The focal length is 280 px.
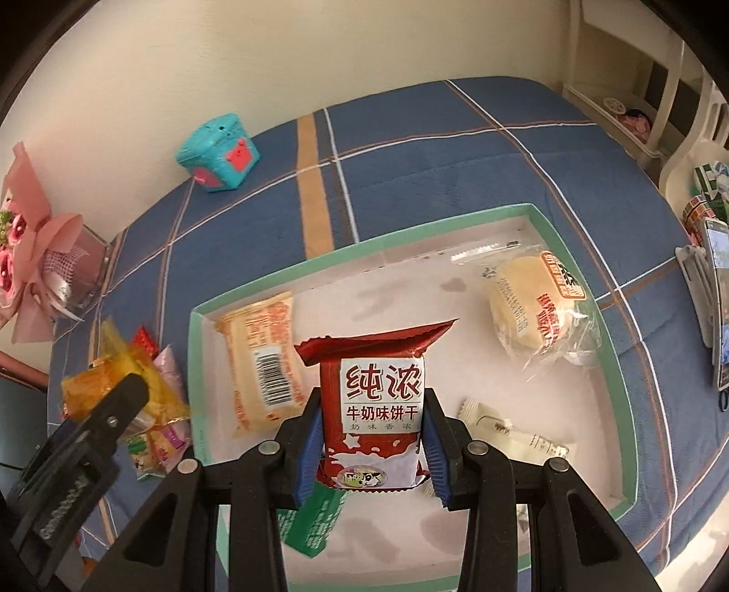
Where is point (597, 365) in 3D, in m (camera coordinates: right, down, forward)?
(0.156, 0.031, 0.143)

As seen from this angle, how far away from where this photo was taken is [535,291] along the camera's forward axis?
12.8cm

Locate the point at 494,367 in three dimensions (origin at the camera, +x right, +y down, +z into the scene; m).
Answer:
(0.083, 0.031, 0.170)

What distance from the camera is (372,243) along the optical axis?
0.638 ft

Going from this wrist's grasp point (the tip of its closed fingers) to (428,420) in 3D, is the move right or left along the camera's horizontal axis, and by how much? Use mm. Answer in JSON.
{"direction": "right", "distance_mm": 20}

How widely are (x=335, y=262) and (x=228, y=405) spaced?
144 millimetres

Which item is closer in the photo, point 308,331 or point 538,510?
point 538,510

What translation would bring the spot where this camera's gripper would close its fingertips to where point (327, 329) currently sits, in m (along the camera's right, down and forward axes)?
(-0.032, -0.030, 0.077)

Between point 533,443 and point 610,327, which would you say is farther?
point 610,327

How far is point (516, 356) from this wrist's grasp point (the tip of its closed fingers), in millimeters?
78

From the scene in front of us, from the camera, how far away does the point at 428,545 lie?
13.7 centimetres

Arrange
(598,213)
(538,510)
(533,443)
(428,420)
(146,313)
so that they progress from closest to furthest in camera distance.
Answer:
1. (538,510)
2. (428,420)
3. (533,443)
4. (598,213)
5. (146,313)

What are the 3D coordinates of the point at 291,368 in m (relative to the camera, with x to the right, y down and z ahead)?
(-0.049, 0.030, 0.170)

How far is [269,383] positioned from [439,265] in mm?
146

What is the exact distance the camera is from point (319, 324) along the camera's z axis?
0.684 ft

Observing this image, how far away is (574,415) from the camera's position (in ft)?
0.474

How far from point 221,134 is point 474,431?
384 mm

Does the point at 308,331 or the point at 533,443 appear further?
the point at 308,331

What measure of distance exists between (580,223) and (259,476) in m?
0.285

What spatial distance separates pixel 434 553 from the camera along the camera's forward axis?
0.440 ft

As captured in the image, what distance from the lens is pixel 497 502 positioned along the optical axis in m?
0.052

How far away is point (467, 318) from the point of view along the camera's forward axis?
18.6 centimetres

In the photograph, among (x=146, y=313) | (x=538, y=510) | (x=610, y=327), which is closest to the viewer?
(x=538, y=510)

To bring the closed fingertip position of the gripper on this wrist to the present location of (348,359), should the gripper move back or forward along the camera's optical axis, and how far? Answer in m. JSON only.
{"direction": "back", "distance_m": 0.028}

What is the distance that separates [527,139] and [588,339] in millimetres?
252

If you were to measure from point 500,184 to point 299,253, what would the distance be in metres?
0.197

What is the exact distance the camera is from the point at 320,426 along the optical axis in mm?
97
